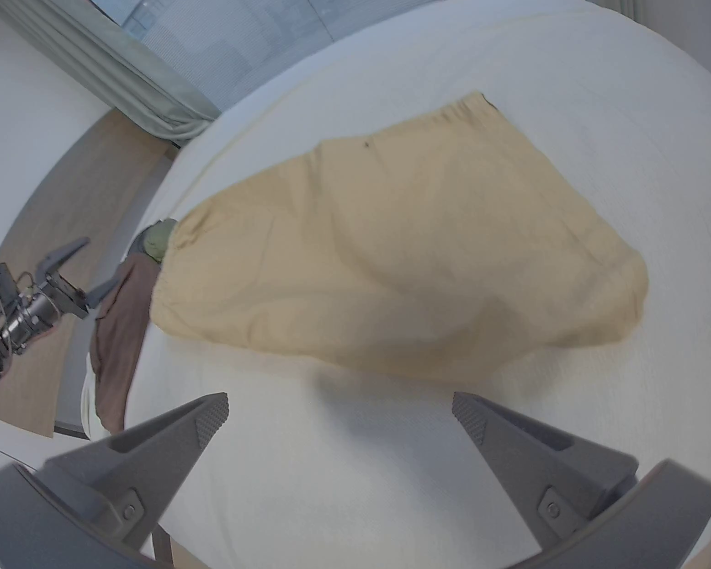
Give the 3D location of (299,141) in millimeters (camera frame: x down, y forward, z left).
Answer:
(-229, 338, 87)

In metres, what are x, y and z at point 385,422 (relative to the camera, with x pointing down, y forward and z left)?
(0.087, 0.139, -0.020)

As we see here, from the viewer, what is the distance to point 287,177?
0.251 meters

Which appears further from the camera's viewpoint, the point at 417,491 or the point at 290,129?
the point at 290,129

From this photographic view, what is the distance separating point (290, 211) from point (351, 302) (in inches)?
5.07

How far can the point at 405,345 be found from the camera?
154 mm

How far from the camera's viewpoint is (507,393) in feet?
0.381

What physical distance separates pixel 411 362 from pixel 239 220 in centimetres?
25.9

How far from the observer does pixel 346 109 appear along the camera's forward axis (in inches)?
12.60

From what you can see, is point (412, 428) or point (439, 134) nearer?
point (412, 428)

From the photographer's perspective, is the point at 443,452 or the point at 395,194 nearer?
the point at 443,452

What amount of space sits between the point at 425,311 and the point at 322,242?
0.387ft

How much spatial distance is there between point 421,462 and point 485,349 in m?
0.077

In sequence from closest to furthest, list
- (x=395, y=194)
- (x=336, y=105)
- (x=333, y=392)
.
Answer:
1. (x=333, y=392)
2. (x=395, y=194)
3. (x=336, y=105)

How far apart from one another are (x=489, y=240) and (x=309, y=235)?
16.4 centimetres

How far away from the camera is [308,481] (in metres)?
0.140

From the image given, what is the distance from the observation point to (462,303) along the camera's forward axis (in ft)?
0.486

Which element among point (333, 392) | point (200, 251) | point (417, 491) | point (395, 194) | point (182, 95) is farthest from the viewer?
point (182, 95)

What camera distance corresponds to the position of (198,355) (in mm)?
249

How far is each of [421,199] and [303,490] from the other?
0.247 meters

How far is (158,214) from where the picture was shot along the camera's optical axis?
0.608 meters

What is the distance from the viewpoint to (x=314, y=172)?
24.1 centimetres

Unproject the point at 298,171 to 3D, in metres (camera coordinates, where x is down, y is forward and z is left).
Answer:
(-0.129, 0.248, 0.063)
